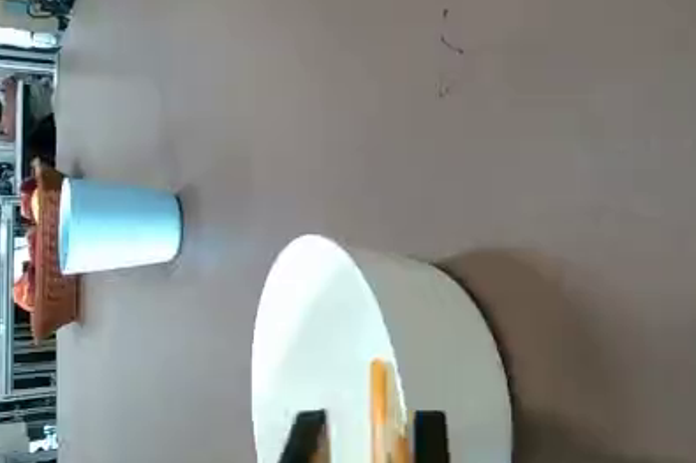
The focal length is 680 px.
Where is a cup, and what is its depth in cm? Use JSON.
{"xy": [117, 226], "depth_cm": 51.7}
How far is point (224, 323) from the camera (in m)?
0.454
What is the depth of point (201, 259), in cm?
50.4
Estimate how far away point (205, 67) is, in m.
0.505
